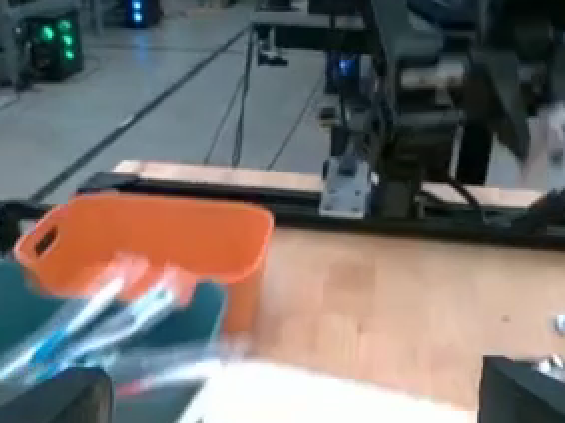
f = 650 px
How far apart are the spot at pixel [80, 138] and the spot at pixel [84, 336] in real space, point to point?
(a) 1.536 meters (b) 3.234 meters (c) 0.729 meters
Answer:
b
Camera distance of the spot at pixel [160, 186]?
(a) 0.347 meters (b) 0.528 meters (c) 0.801 meters
Answer:
c
If you stretched a string from the spot at pixel [18, 388] straight to the spot at pixel [54, 98], how long would it be?
(a) 2.214 meters (b) 4.125 meters (c) 7.685 meters
Answer:
b
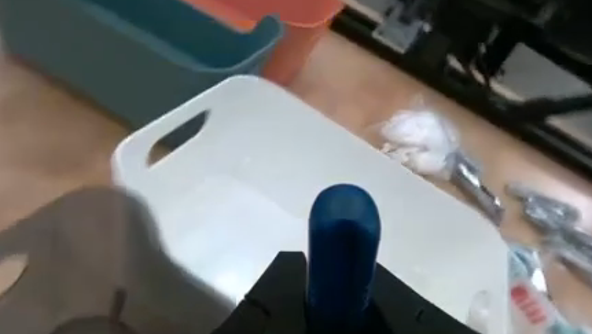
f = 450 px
How far apart are the spot at pixel [241, 68] and the spot at pixel [463, 165] in real space, point to point?
(a) 0.284 meters (b) 0.499 meters (c) 0.877 meters
Answer:
a
Camera distance of the spot at pixel [241, 68]?
(a) 0.289 meters (b) 0.187 meters
Answer:
a
If you stretched a string from the spot at pixel [489, 327] straight to the spot at pixel [171, 281], how long would it be?
(a) 0.074 meters (b) 0.327 meters (c) 0.155 meters
Answer:
c
